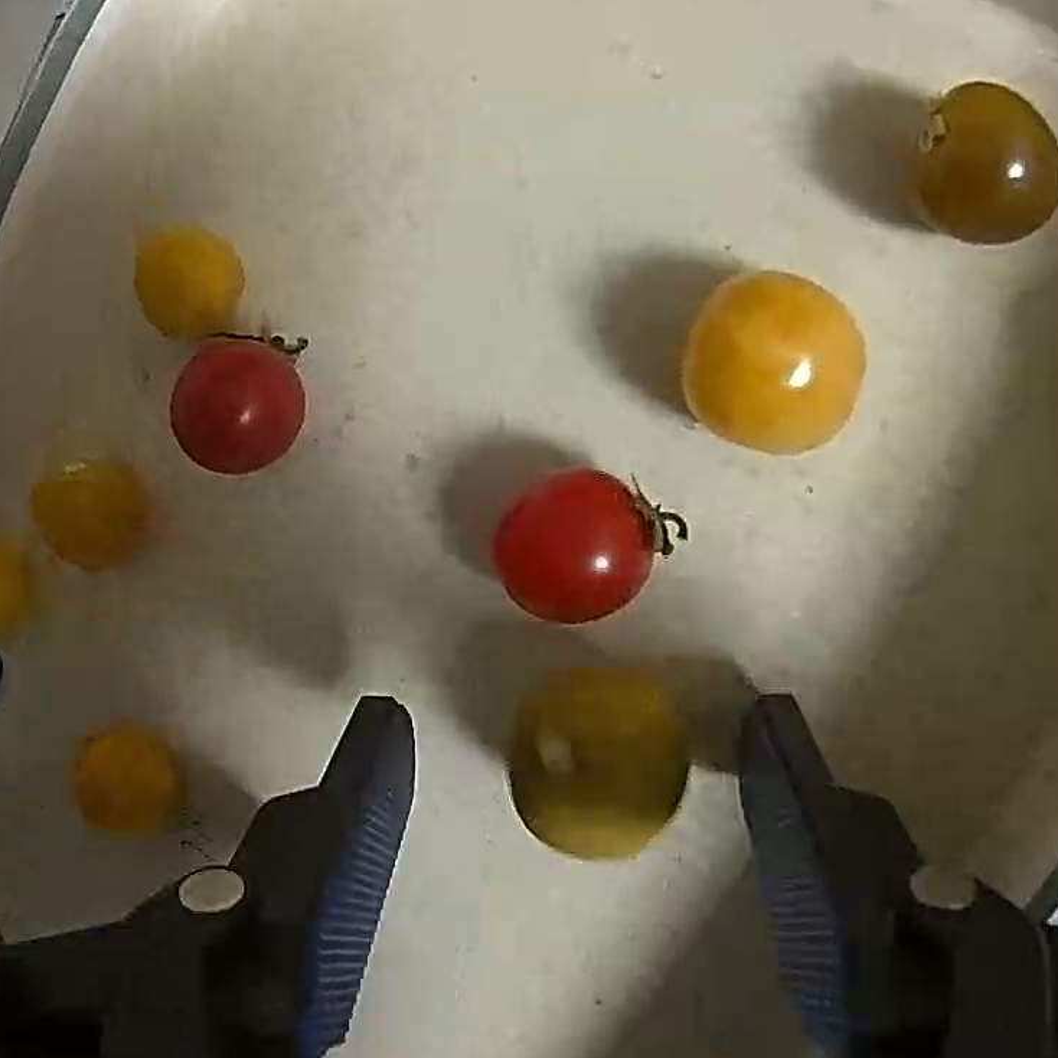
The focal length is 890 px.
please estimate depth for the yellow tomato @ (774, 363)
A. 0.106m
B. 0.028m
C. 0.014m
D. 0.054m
A. 0.106m

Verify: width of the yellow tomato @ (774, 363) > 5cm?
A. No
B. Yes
A. No

